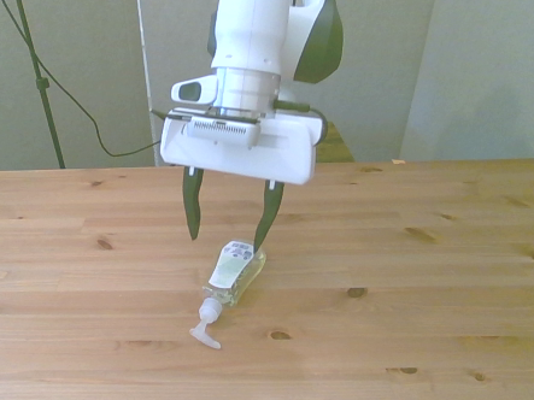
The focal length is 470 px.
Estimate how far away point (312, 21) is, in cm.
61.7
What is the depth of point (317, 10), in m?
0.63
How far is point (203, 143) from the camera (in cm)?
60.8
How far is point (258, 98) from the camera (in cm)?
55.9
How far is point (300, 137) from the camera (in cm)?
55.9
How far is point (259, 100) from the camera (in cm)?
56.1
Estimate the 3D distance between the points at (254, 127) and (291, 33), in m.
0.14
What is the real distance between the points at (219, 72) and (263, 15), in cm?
8.0
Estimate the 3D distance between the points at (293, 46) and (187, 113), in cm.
16.6
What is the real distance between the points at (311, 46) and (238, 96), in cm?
14.1
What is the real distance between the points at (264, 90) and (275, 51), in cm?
4.9
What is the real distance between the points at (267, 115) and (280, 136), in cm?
3.1
